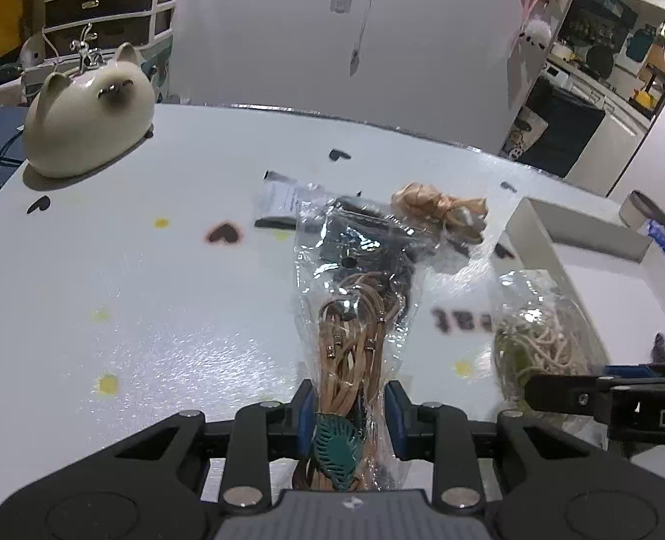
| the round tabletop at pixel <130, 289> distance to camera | 256 millimeters |
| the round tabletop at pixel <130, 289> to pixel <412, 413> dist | 238 millimeters |
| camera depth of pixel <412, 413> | 105 millimeters |
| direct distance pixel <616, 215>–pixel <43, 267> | 888 millimeters |
